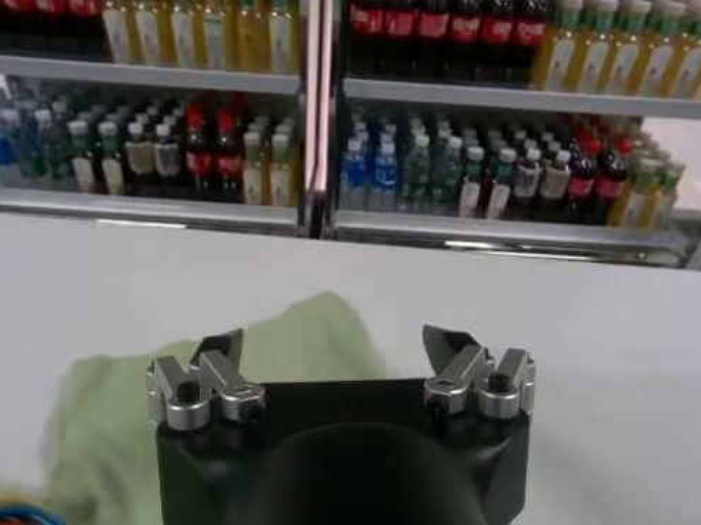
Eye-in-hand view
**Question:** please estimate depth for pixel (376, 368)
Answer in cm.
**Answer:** 26.9

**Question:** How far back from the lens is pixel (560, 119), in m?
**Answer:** 1.321

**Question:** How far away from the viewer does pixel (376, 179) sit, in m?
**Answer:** 1.195

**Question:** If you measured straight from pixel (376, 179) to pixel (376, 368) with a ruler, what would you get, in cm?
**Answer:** 96.6

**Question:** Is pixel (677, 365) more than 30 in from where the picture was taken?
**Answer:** no

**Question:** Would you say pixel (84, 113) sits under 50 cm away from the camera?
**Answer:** no

